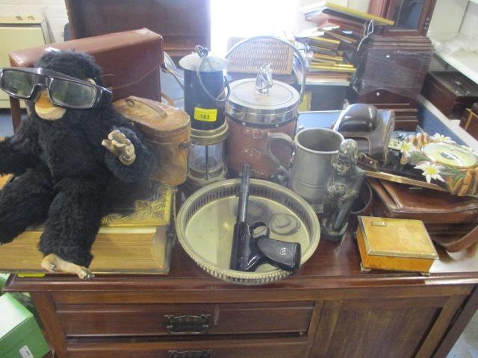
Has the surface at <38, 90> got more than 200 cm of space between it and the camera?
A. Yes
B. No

B

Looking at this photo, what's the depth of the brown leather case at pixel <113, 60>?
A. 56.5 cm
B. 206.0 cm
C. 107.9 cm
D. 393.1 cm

C

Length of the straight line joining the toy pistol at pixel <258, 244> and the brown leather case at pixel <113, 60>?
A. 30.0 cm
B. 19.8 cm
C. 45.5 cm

C

